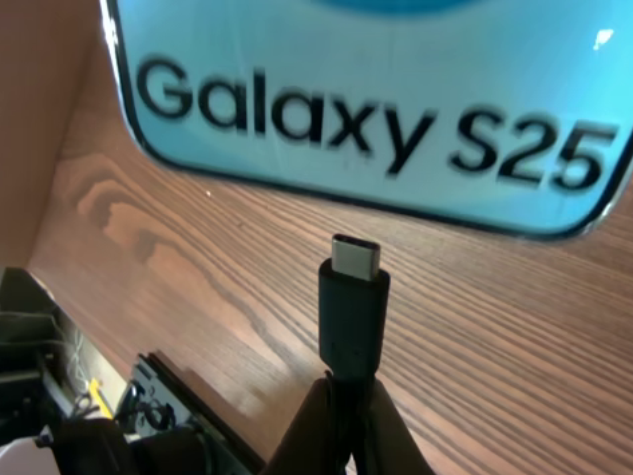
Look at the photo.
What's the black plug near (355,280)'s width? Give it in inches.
About 0.5 in across.

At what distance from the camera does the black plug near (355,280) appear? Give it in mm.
82 mm, roughly.

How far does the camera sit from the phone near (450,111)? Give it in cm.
Its depth is about 5.4 cm.

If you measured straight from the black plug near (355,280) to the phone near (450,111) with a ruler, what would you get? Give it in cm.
approx 3.8 cm

